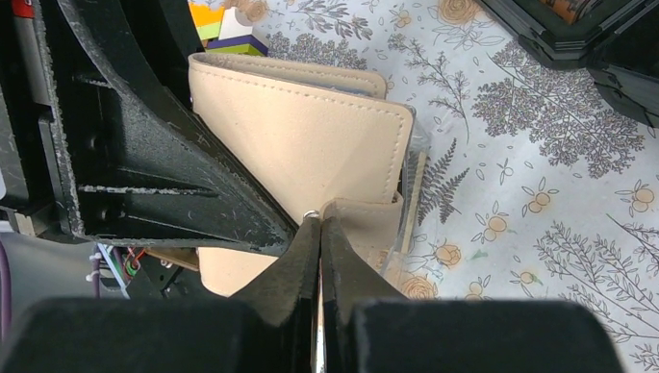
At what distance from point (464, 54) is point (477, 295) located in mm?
201

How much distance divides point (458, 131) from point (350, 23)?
0.165 meters

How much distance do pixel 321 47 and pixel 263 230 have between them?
1.042ft

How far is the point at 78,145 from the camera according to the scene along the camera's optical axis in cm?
14.1

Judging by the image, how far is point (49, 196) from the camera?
5.97 inches

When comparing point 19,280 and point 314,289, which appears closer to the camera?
point 314,289

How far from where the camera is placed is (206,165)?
5.82 inches

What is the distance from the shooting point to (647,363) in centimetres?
26.2

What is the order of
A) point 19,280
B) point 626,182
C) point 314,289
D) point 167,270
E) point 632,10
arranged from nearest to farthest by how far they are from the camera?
1. point 314,289
2. point 632,10
3. point 626,182
4. point 167,270
5. point 19,280

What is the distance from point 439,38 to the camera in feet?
1.216

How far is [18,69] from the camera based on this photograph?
131 millimetres

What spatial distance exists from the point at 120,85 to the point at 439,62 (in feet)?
0.975

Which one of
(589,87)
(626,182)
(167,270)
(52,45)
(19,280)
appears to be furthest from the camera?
(19,280)

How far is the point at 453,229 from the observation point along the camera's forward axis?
33.3 centimetres

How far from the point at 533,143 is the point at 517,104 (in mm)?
35

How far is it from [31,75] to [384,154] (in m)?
0.119

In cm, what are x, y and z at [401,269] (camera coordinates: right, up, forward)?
(5.9, -6.8, 34.6)

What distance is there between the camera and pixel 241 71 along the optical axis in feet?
0.461

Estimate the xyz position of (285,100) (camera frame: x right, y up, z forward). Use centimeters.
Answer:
(-1.5, 2.9, 13.8)

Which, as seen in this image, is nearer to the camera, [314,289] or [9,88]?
[314,289]

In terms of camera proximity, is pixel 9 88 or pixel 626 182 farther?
pixel 626 182

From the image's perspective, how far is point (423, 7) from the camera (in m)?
0.385

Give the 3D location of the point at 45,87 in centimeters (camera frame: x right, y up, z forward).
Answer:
(-9.4, 3.3, 13.4)
